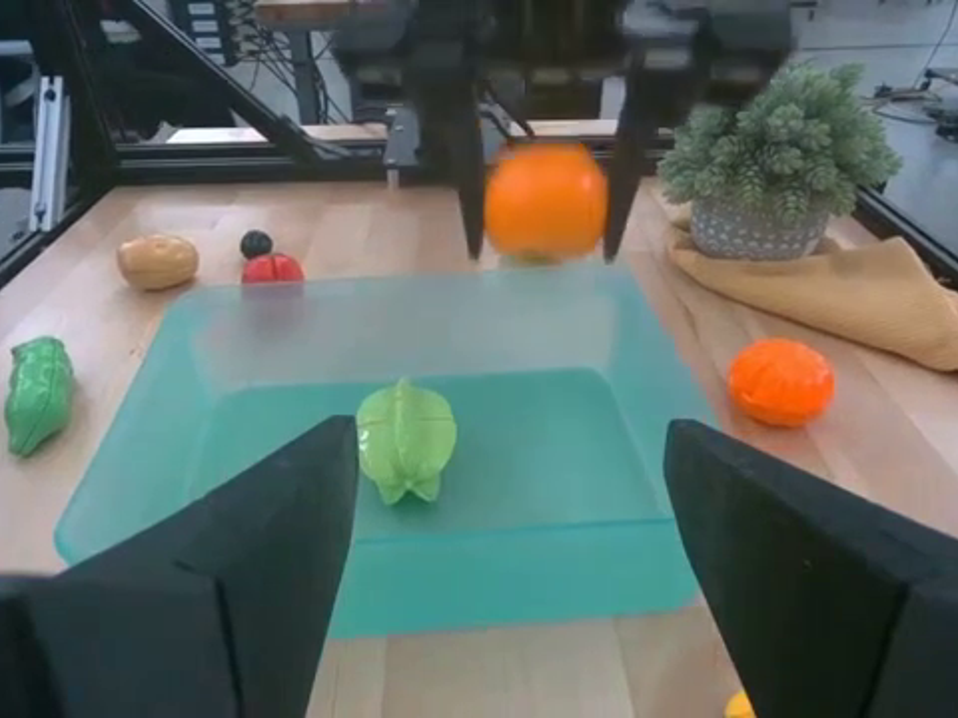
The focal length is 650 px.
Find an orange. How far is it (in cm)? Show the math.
Location: (545, 186)
Endpoints: (485, 201), (605, 201)
Apparent size = 605 - 485 = 120 px
Physical size ≈ 4.8 cm
Distance from the camera = focal length × physical size / apparent size = 650 × 4.8 / 120 = 26.0 cm
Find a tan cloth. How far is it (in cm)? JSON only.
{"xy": [861, 292], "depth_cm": 42.1}
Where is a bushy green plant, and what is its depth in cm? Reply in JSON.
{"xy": [781, 156], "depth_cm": 40.1}
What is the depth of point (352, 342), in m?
0.38
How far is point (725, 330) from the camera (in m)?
0.43
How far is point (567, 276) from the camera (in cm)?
37.1
